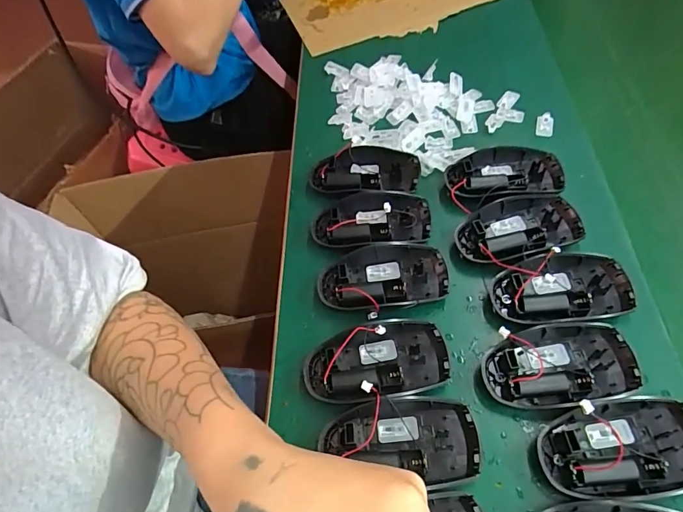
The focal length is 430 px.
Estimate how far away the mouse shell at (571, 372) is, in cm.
30.2
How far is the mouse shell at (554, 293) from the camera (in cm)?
32.9
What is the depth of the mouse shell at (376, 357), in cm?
31.3
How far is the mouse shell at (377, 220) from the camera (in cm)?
37.5
